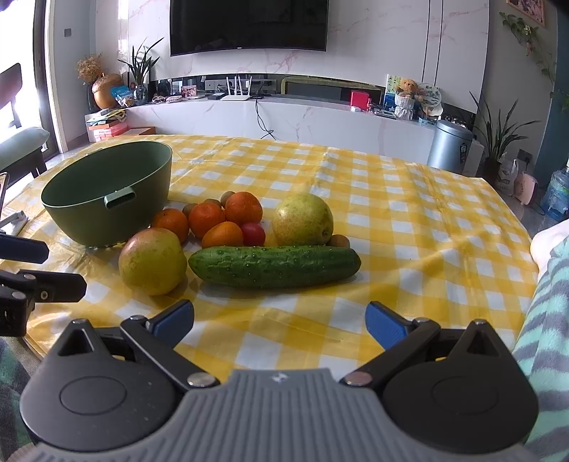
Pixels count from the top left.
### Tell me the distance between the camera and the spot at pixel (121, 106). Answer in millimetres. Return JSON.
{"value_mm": 1860}

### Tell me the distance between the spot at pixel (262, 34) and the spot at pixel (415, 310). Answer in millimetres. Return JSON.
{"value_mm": 1962}

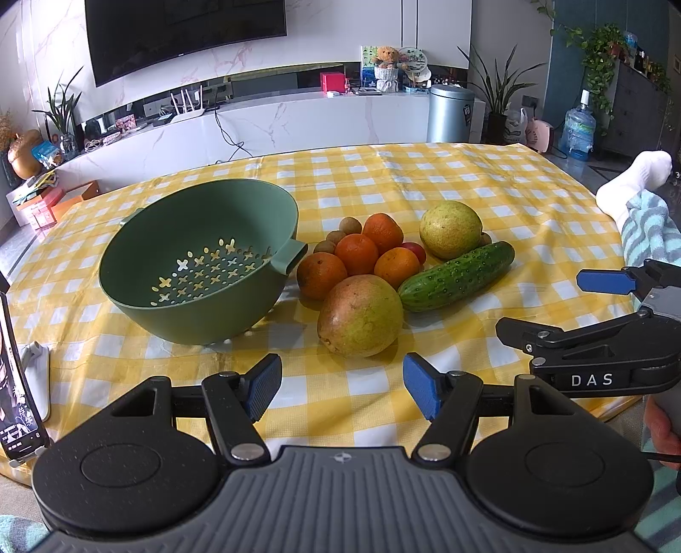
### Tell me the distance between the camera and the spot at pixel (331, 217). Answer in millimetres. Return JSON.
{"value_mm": 418}

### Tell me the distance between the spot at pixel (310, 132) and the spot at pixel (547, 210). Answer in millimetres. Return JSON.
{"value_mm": 1515}

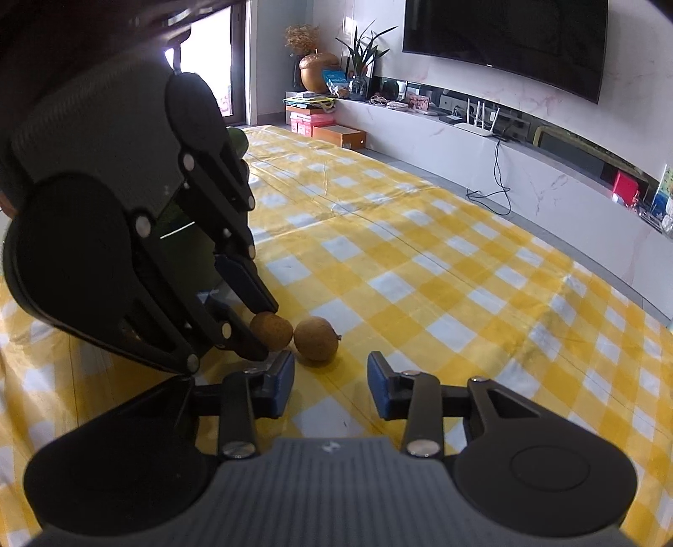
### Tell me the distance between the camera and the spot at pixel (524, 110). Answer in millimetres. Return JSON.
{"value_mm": 1286}

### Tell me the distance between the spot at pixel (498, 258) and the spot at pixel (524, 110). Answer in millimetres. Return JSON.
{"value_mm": 1605}

